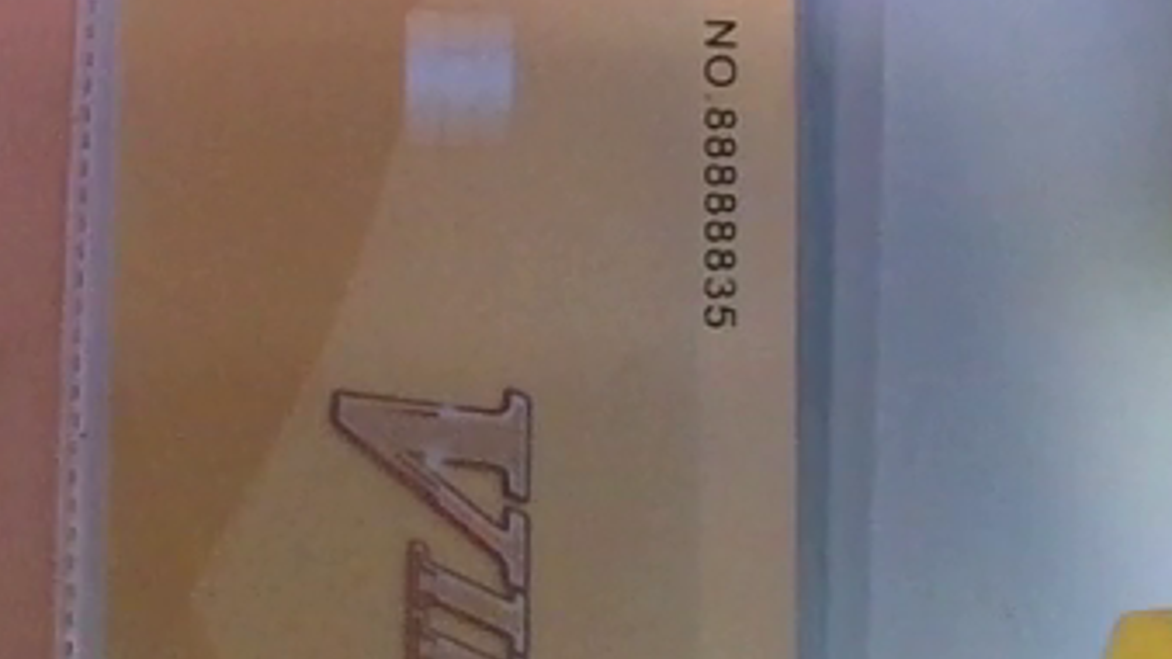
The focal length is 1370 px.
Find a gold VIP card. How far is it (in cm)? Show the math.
Location: (442, 549)
Edge pixels: (105, 468), (792, 468)
Apparent size = 792 - 105 = 687 px
Real size ≈ 5.5 cm
Depth = focal length · real size / apparent size = 1370 · 5.5 / 687 = 11.0 cm
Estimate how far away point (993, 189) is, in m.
0.116
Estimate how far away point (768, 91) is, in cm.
11.3
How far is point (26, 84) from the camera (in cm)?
11.0
